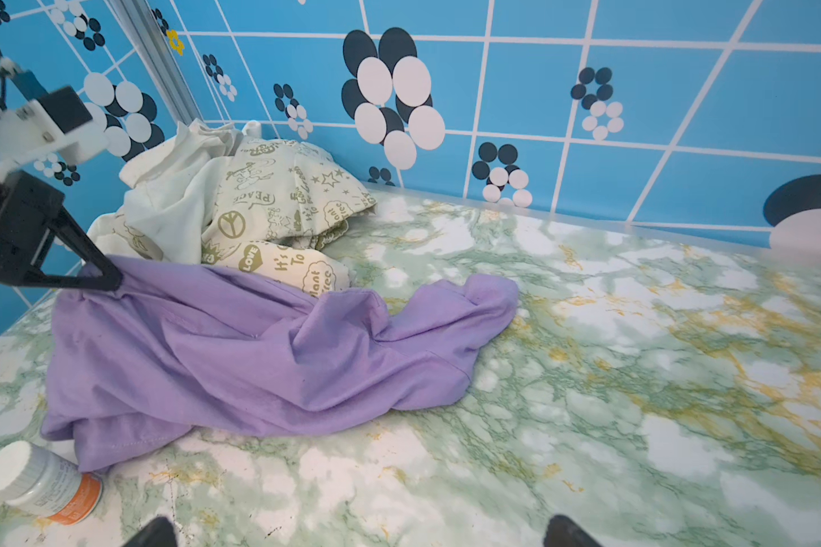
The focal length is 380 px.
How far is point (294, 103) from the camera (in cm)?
61.4
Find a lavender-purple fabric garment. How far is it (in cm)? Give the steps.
Pixel: (205, 347)
Endpoints: (51, 361), (468, 382)
Size in the image = √((468 - 51)² + (382 - 361)²) = 418 px
True size ≈ 37.0 cm
Distance = focal length × true size / size in the image = 380 × 37.0 / 418 = 33.6 cm
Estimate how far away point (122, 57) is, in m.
0.658
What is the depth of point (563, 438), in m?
0.302
